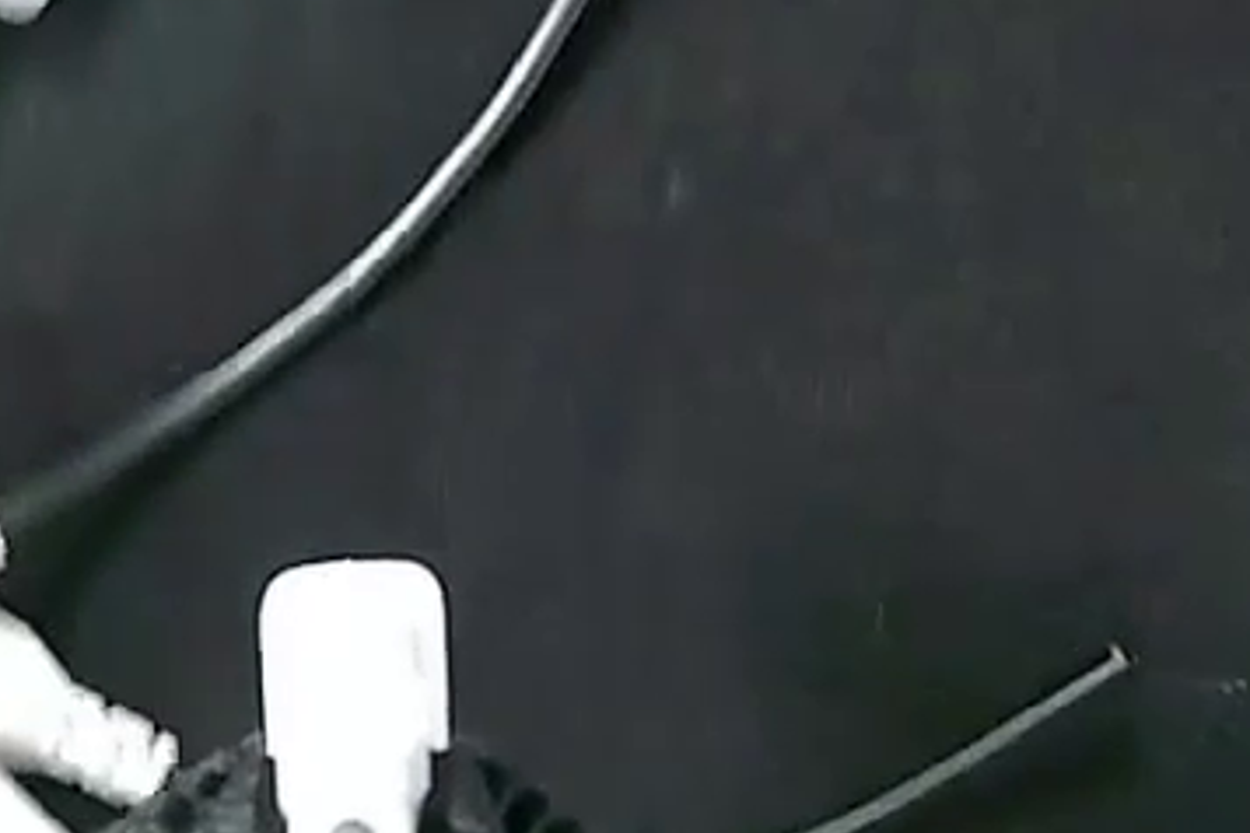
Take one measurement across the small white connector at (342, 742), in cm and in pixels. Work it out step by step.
Actual size ≈ 1.6 cm
Edges: (264, 742), (449, 742)
Size in the image = 449 − 264 = 185 px
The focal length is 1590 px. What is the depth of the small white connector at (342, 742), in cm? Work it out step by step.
Depth = focal length × actual size / size in the image = 1590 × 1.6 / 185 = 13.8 cm
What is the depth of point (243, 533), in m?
0.215
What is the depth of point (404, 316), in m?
0.218
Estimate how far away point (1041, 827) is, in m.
0.201
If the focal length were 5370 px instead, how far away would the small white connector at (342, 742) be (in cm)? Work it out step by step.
Depth = focal length × actual size / size in the image = 5370 × 1.6 / 185 = 46.4 cm
